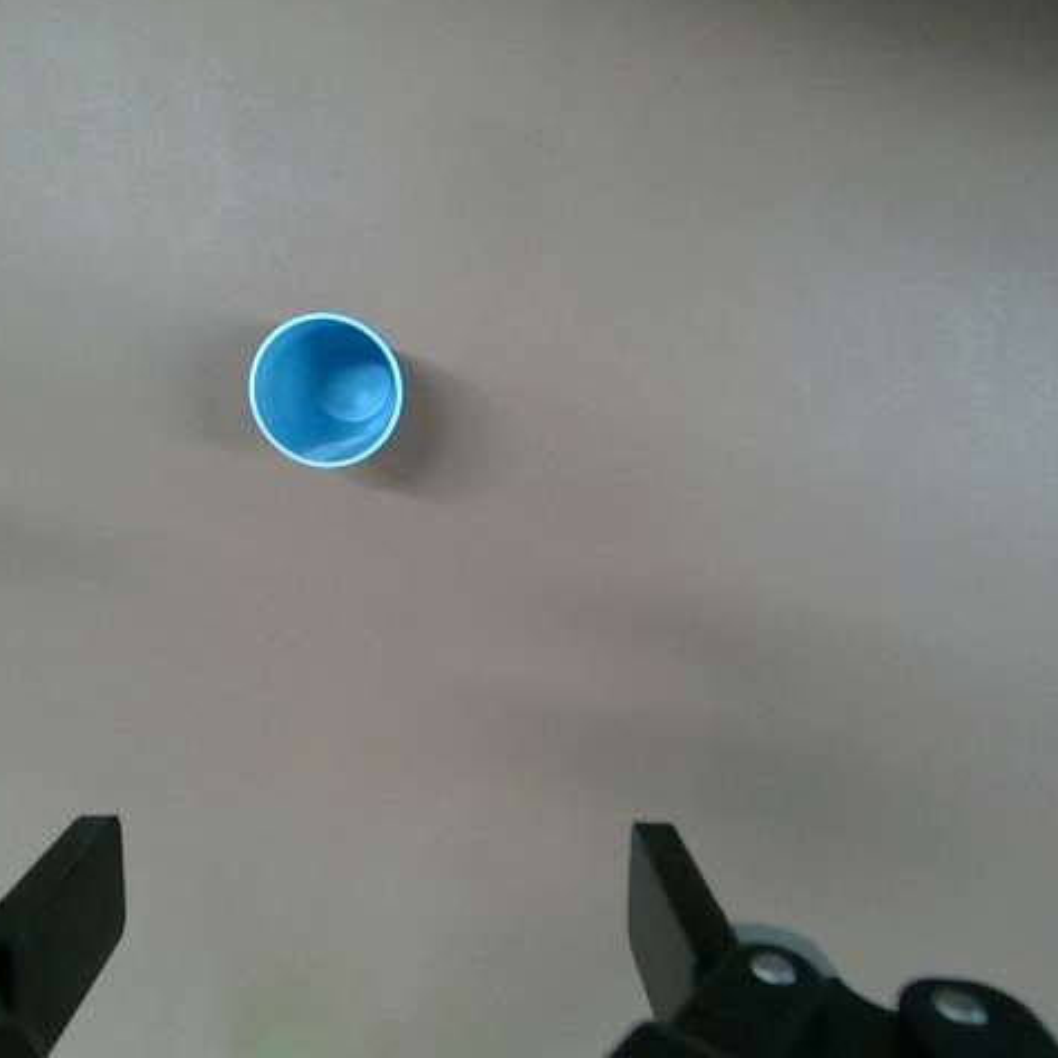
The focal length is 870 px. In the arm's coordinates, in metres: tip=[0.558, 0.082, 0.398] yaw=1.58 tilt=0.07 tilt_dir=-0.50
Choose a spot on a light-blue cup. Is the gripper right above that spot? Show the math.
Light-blue cup: pixel (329, 389)
Spot straight below the gripper: (439, 508)
Gap right in the picture ≈ -0.068 m
Gap up in the picture ≈ 0.078 m
Picture right, in the arm's axes = (cos(yaw), sin(yaw)) = (cos(1.58), sin(1.58)) = (-0.009, 1.000)
Picture up, in the arm's axes = (-sin(yaw), cos(yaw)) = (-1.000, -0.009)
Move = gap right × picture right + gap up × picture up = -0.068 × (-0.009, 1.000) + 0.078 × (-1.000, -0.009) = (-0.077, -0.069) m
New position = tip + move = (0.558, 0.082) + (-0.077, -0.069) = (0.481, 0.013) m
Length of the move = √((-0.077)² + (-0.069)²) = 0.103 m
Lined up (within 0.02 m)? 0.103 ≥ 0.02, so no
